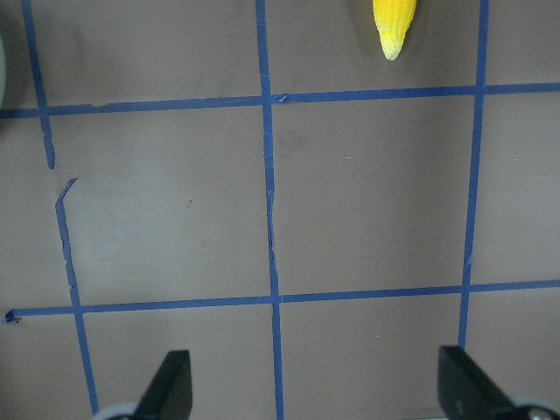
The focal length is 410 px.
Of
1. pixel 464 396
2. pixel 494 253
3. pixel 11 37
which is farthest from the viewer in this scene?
pixel 494 253

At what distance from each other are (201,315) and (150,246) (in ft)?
0.353

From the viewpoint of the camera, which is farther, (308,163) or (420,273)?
(420,273)

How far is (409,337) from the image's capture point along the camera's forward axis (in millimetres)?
525

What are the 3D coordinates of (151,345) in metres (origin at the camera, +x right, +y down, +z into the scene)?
(-0.165, 0.170, 0.517)

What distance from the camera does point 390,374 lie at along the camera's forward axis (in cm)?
53.8

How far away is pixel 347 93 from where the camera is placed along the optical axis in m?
0.447

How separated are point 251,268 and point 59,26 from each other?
33.6 centimetres

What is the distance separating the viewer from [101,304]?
0.502m

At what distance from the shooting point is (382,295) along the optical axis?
509mm

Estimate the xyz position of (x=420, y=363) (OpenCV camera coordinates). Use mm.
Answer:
(184, 201, 535)

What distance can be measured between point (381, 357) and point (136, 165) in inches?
15.31

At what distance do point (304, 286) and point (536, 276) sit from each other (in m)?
0.292

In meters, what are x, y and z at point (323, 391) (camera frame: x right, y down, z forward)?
(0.056, 0.240, 0.541)

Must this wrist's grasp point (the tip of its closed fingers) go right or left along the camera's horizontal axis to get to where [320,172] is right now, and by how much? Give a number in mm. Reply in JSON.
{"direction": "right", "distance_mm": 33}

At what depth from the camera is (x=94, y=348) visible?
516 millimetres

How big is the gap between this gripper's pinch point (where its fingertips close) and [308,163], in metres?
0.326

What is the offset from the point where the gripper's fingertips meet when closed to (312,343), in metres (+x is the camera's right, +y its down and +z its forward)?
(0.028, 0.112, 0.363)

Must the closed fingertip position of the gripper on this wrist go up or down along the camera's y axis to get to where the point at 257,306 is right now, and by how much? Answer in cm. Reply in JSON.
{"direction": "down", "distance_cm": 6.1}

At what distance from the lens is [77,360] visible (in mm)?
520

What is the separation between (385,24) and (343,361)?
1.326 ft

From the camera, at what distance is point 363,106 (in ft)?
1.480

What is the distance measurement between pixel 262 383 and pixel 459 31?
19.03 inches

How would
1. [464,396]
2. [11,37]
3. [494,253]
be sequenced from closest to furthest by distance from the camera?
[464,396] < [11,37] < [494,253]

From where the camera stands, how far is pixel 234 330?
0.515m

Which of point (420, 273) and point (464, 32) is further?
point (420, 273)
